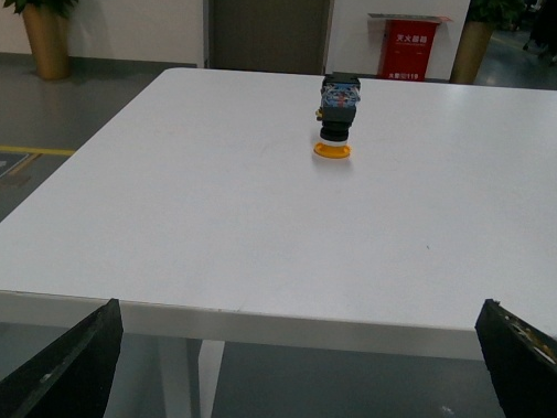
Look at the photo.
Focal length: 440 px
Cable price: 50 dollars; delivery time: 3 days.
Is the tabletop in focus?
Yes, reasonably sharp
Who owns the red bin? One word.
Unknown
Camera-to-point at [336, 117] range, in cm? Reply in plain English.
Approximately 45.7 cm.
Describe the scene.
A large white table fills most of the view, with a small black device on an orange base standing near its far side. Behind it are a pale wall, a dark door, a red container and gold planters on a grey floor. Two dark gripper fingers show at the lower left and right edges.
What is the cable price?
50 dollars
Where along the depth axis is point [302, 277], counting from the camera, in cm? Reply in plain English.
Maybe 28.7 cm.
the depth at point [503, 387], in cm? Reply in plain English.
9.1 cm, roughly.
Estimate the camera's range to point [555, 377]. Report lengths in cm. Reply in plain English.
Its depth is about 7.8 cm.
